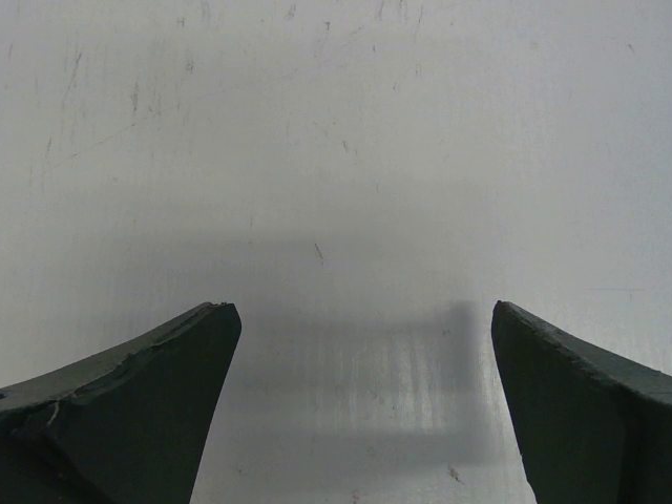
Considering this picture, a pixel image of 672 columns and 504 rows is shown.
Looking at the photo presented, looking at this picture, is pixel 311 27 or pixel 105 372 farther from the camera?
pixel 311 27

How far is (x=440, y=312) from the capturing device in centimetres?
16.9

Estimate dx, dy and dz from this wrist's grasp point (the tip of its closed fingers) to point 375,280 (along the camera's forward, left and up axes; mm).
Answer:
(25, -8, 9)

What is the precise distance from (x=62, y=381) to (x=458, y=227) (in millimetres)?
141

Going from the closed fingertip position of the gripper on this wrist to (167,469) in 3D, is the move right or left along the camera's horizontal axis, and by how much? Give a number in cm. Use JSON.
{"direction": "left", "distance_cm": 4.6}

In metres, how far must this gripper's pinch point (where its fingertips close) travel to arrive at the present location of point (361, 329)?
0.021

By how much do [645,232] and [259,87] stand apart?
17.3 cm

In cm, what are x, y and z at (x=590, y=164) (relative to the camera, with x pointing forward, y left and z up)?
(18.5, -10.8, 3.7)

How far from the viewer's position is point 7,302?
0.177m

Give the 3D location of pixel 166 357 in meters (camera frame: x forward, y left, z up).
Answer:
(0.104, 0.038, -0.024)

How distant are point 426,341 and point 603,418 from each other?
8.9cm

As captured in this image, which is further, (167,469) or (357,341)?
(357,341)

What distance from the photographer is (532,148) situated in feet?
0.620

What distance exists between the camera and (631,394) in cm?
7.2

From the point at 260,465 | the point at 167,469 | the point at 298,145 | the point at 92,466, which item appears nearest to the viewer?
the point at 92,466

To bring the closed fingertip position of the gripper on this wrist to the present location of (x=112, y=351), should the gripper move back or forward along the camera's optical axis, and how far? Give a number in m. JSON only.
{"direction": "back", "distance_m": 0.046}

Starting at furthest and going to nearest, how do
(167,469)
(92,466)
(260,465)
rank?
(260,465)
(167,469)
(92,466)

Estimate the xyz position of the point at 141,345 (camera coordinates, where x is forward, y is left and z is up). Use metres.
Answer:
(0.103, 0.043, -0.021)

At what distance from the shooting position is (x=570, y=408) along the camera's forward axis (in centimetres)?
9.1

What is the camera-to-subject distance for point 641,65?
0.199 m

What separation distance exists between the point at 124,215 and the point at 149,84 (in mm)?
62

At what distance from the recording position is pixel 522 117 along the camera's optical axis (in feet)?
0.635

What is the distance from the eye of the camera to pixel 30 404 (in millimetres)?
68

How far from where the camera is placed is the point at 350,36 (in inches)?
8.21

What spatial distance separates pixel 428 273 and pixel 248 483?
0.098 metres

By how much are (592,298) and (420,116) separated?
102mm

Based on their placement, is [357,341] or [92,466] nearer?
[92,466]
